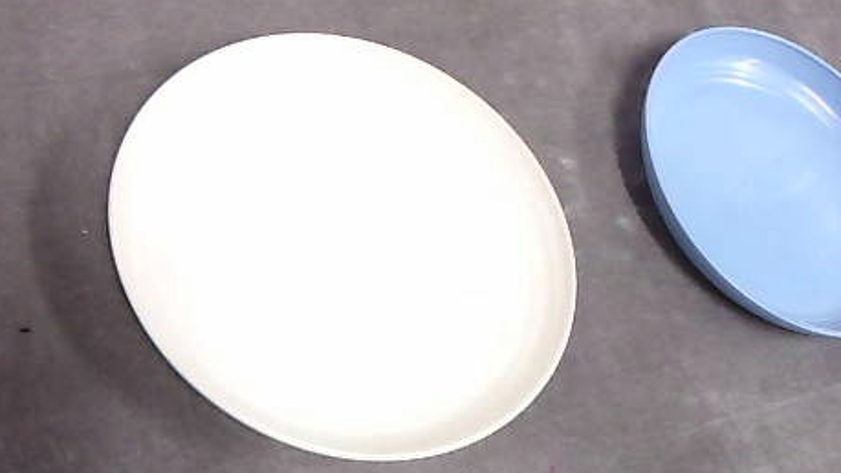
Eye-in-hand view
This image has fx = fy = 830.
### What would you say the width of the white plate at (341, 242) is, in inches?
Probably around 7.9 in.

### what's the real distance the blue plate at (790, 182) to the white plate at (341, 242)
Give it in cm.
Best guess: 28.8 cm.

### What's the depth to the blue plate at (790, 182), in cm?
Roughly 49.9 cm.

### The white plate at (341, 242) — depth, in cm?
37.1 cm from the camera.

